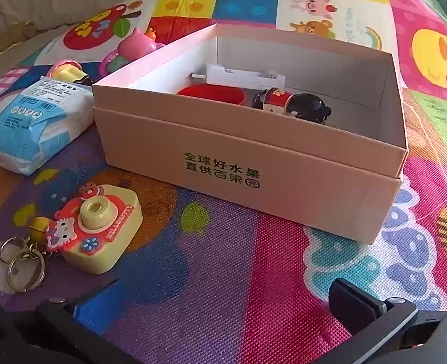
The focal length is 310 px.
Looking through the camera, the black-haired doll at <291, 106> is about 0.258 m away.
In the depth comparison of the pink cardboard box at <246, 156> and the blue tissue pack at <28, 123>, the closer one is the pink cardboard box.
Between the spot at pixel <376, 134> and the spot at pixel <169, 147>, the one that comes first in depth is the spot at pixel <169, 147>.
